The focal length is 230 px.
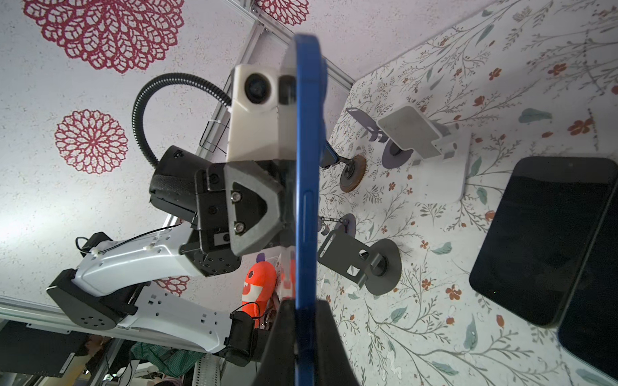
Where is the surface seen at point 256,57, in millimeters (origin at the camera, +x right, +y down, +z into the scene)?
(-176, -426, 735)

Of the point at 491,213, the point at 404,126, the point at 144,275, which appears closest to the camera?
the point at 491,213

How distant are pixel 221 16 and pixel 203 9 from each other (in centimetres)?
5.1

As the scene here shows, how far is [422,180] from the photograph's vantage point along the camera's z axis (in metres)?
0.357

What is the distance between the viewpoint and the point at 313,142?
0.212 ft

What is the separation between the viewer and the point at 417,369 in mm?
273

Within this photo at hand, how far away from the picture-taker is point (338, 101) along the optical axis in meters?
0.863

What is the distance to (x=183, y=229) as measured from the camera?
1.078ft

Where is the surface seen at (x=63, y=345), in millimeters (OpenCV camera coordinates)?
(-749, 434, 686)

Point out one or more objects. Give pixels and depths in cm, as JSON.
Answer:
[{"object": "phone", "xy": [307, 164], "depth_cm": 6.6}]

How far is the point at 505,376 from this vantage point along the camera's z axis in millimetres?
208

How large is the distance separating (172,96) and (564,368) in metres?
0.890

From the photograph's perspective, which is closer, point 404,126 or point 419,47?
point 404,126

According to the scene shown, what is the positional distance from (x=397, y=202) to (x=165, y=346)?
88.3 centimetres

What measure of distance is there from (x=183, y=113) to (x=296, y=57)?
76.9cm

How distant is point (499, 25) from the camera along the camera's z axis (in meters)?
0.345

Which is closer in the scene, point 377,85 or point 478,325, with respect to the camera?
point 478,325

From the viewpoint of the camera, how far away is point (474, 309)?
245mm
